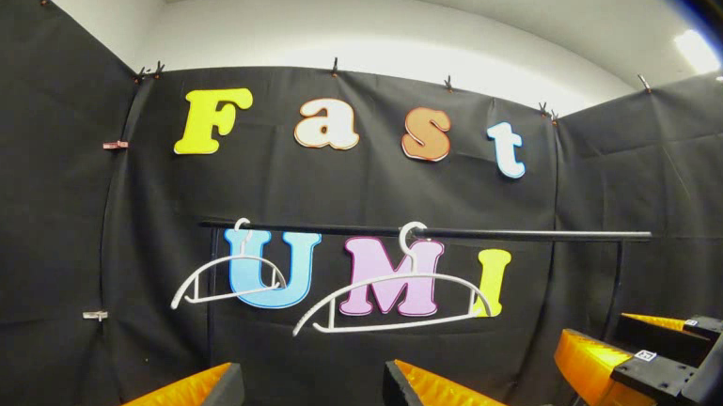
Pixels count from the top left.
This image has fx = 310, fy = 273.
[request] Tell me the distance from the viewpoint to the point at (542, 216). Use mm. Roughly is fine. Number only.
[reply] 1020
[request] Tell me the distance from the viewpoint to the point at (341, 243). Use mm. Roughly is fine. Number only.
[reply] 928
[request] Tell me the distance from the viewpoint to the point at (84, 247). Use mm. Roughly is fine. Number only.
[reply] 726
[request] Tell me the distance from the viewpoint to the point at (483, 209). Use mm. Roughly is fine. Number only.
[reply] 1009
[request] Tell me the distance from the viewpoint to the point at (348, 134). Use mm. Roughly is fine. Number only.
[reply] 1006
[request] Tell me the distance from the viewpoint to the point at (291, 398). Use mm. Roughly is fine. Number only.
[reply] 772
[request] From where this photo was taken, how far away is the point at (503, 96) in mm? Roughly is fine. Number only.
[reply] 1182
